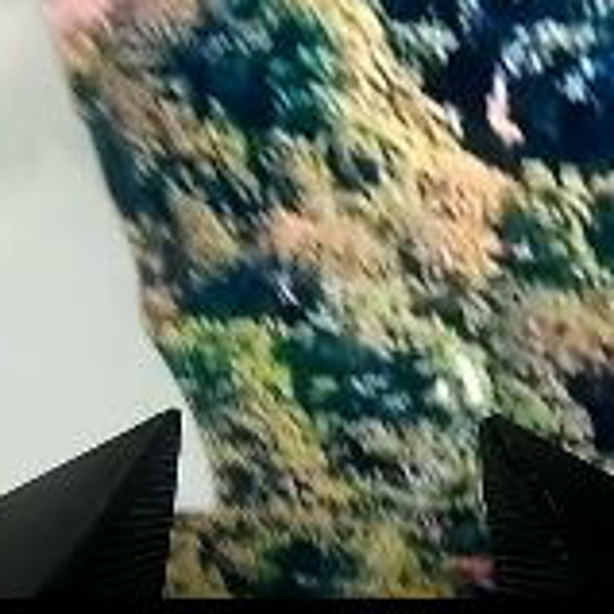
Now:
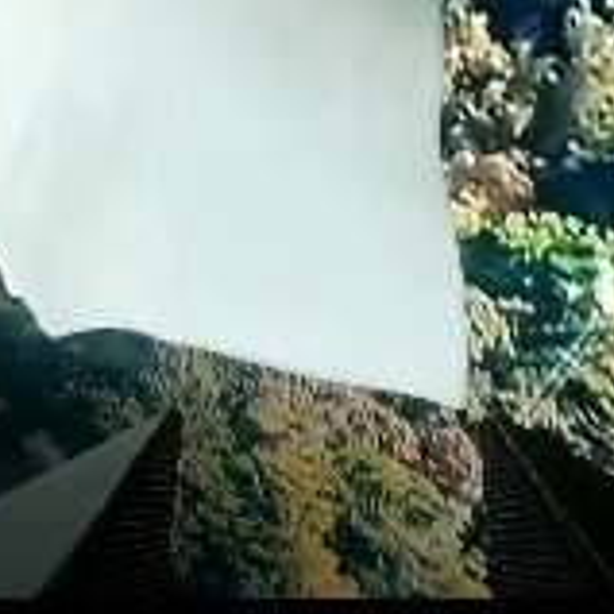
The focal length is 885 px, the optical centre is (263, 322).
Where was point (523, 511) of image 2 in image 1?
on the gripper
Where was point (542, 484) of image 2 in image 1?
on the gripper
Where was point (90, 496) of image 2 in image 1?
on the gripper
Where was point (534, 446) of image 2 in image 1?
on the gripper
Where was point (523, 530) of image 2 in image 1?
on the gripper
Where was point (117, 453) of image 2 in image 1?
on the gripper
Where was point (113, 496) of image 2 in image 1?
on the gripper
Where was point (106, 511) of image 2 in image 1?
on the gripper
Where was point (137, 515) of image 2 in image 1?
on the gripper
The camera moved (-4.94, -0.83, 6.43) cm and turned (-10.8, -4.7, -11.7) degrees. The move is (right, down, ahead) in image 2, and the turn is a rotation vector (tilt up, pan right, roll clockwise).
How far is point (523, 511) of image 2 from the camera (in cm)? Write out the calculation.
Same point in image 1: it moves with the camera, so can't triangulate
Depth by eye ≈ 15.9 cm
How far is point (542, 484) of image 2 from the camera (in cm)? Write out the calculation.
Same point in image 1: it moves with the camera, so can't triangulate
Depth by eye ≈ 14.9 cm
